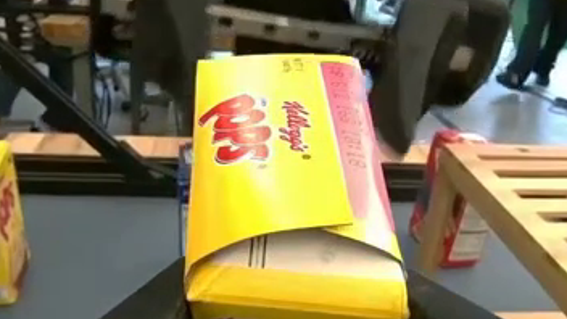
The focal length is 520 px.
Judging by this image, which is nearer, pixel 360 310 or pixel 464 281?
pixel 360 310

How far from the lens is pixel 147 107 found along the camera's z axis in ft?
9.076

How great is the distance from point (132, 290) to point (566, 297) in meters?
0.342

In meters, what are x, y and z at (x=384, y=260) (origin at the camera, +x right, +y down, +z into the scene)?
(0.017, 0.017, 0.090)

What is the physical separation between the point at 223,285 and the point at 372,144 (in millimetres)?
43

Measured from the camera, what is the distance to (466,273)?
1.726ft

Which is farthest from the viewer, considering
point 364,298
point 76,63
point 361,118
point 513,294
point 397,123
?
point 76,63

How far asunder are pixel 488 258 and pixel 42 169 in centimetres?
51.8

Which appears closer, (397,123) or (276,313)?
(276,313)

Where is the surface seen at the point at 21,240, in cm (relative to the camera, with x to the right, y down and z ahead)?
(-23.8, 7.4, 45.7)

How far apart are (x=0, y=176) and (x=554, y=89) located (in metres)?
3.840

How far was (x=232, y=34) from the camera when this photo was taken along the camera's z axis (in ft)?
0.789

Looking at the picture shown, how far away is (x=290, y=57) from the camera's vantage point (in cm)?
12.5

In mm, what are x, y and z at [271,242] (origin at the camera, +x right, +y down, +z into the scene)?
(-2, 14, 90)

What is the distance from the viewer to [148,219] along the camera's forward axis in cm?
56.5

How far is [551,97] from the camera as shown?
3.555 metres

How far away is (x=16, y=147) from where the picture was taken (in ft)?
2.302

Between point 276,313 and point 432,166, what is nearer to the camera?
point 276,313

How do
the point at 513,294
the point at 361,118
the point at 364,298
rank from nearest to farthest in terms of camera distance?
the point at 364,298 < the point at 361,118 < the point at 513,294

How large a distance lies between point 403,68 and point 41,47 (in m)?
1.613

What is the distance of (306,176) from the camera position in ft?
0.324

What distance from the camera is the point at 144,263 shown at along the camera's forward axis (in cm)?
49.4

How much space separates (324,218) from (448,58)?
165 millimetres
